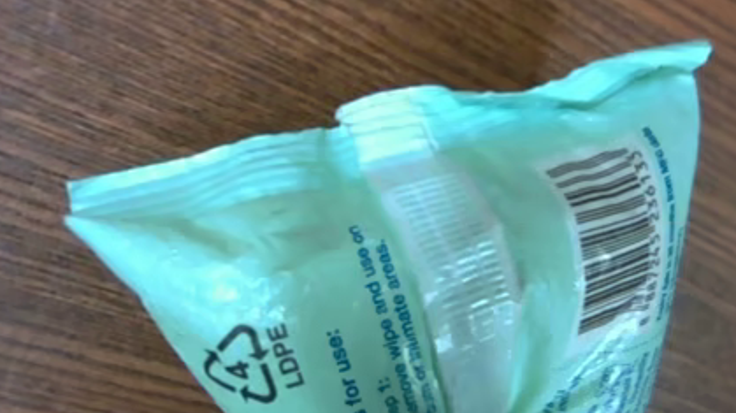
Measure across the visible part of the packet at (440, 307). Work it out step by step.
True size ≈ 7.5 cm
Edge pixels: (149, 310), (670, 306)
Size in pixels = √((670 - 149)² + (310 - 306)²) = 521 px
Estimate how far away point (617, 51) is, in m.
0.100
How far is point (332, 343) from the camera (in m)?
0.067
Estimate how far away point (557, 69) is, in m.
0.097
